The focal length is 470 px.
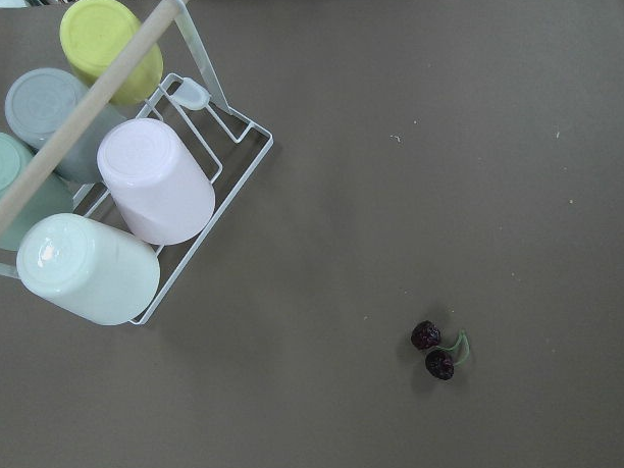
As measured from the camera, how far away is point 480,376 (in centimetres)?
44.0

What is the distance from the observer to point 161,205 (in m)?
0.34

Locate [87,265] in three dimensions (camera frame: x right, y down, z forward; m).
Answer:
(-0.143, 0.020, 0.300)

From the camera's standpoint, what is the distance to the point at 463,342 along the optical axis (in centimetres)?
44.6

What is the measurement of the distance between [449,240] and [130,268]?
0.29m

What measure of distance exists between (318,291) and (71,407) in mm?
252

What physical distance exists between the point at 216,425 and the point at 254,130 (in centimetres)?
28.9

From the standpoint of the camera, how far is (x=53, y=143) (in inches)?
12.03

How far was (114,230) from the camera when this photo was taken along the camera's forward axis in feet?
1.10

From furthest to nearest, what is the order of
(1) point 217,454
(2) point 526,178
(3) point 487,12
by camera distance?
1. (3) point 487,12
2. (2) point 526,178
3. (1) point 217,454

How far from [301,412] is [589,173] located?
0.37m

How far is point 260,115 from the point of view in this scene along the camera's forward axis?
1.620 ft

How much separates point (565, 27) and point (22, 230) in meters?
0.56

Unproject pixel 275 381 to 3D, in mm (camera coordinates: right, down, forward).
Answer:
(-34, 137, 439)

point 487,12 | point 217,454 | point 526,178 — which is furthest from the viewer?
point 487,12

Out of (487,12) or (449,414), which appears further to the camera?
(487,12)

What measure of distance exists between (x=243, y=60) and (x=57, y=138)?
0.25m

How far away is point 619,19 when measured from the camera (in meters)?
0.52

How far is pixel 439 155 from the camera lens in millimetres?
484

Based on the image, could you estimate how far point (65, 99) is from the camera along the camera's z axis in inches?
12.92

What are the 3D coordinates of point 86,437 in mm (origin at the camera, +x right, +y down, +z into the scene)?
(-206, 186, 429)

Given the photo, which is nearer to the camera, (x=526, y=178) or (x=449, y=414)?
(x=449, y=414)

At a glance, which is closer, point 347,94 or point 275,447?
point 275,447
